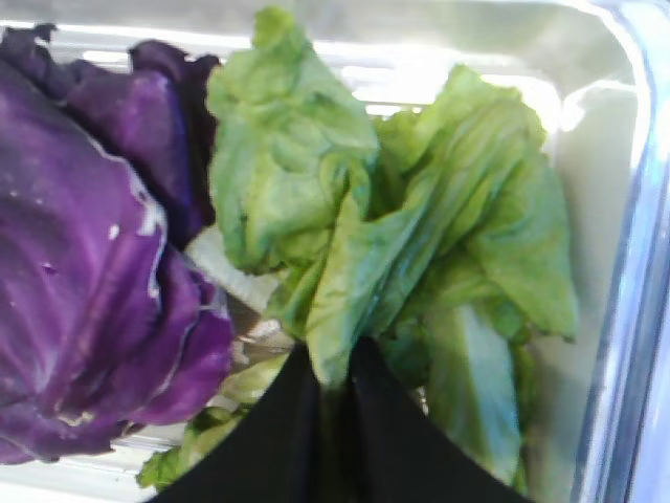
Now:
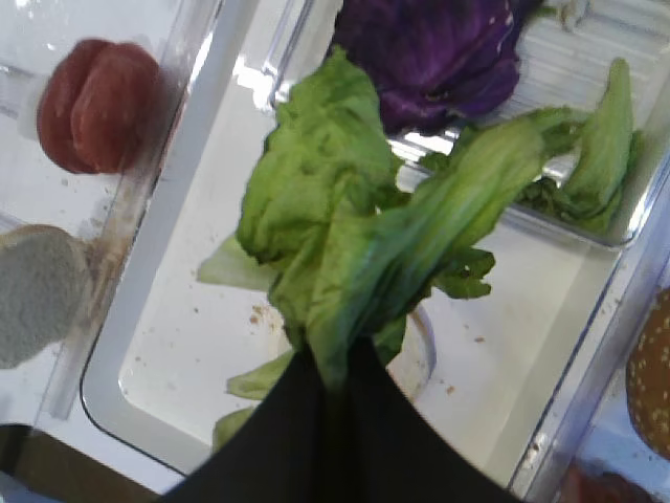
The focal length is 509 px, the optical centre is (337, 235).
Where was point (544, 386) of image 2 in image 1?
out of view
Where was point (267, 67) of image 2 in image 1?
out of view
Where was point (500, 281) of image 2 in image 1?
out of view
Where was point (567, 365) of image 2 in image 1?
out of view
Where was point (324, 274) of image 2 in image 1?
moved
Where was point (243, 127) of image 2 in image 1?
out of view
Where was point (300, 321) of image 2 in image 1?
moved
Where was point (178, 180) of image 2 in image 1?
out of view
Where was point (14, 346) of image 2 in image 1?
out of view
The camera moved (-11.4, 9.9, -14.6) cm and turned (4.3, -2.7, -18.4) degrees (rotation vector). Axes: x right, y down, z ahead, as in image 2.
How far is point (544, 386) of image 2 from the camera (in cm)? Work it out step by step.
In image 1: out of view, so can't triangulate
Estimated depth: about 28.6 cm
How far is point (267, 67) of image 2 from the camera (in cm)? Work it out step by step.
In image 1: out of view, so can't triangulate
Estimated depth: about 31.4 cm
